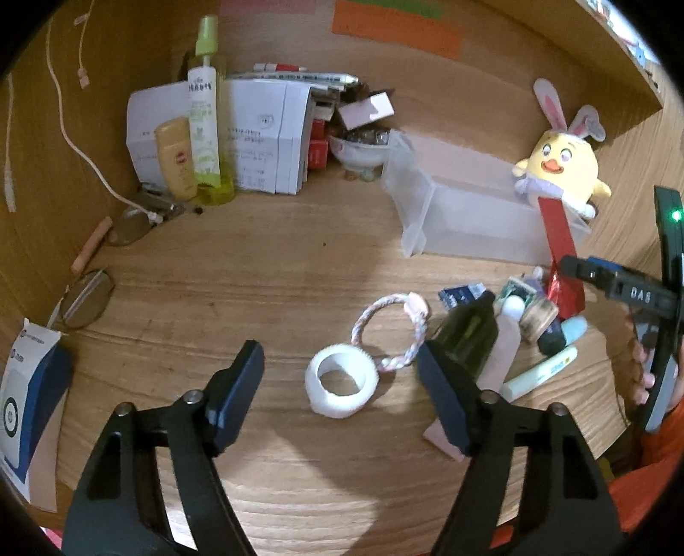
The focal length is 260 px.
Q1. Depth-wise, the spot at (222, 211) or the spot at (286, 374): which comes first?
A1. That would be the spot at (286, 374).

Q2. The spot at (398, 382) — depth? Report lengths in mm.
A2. I'd estimate 155 millimeters.

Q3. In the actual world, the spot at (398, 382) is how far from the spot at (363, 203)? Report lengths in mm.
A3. Just about 216 millimeters.

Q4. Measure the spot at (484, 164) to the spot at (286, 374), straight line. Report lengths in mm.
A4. My estimate is 376 millimeters.

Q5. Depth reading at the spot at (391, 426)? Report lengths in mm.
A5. I'd estimate 134 millimeters.

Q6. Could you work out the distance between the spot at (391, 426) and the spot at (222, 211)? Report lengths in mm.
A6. About 263 millimeters, straight-line.

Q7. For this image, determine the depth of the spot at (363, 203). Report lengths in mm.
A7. It's about 305 millimeters away.

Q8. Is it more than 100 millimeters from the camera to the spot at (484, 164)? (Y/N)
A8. Y

